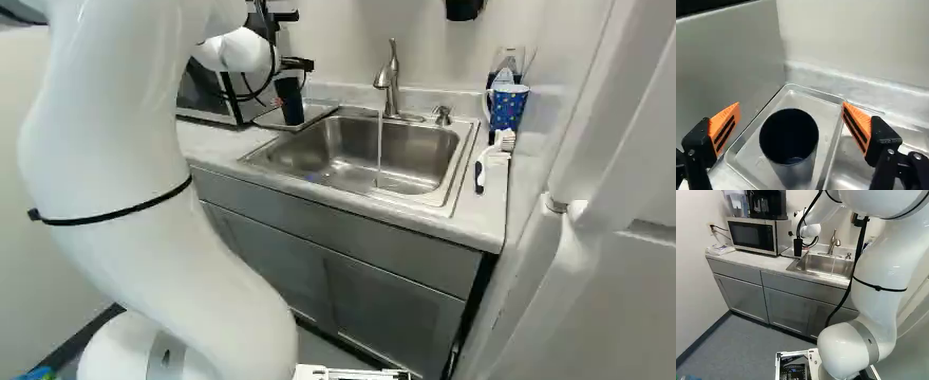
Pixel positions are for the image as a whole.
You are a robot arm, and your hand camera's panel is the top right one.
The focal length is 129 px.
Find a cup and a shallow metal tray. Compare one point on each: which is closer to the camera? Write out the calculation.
Cup: at (796, 174), depth ≈ 17.9 cm
Shallow metal tray: at (748, 160), depth ≈ 31.6 cm
Comparison: 17.9 < 31.6
Answer: cup
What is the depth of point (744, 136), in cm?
35.3
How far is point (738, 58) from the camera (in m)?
0.281
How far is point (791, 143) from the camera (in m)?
0.272
